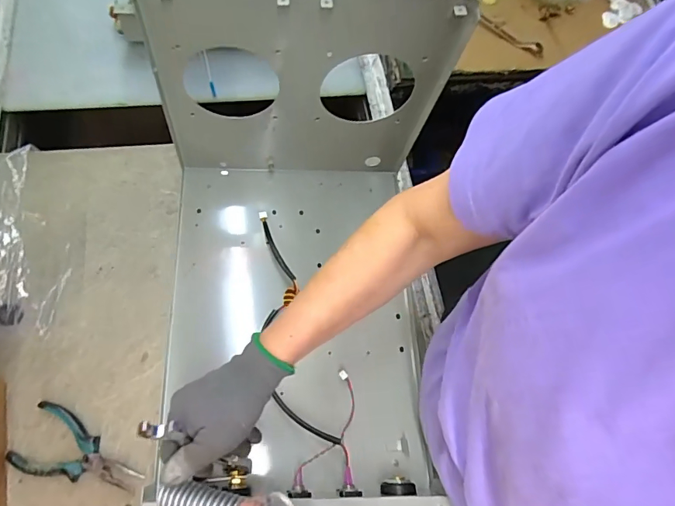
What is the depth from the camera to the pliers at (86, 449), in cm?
51.5
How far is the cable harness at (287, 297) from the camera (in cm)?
56.8
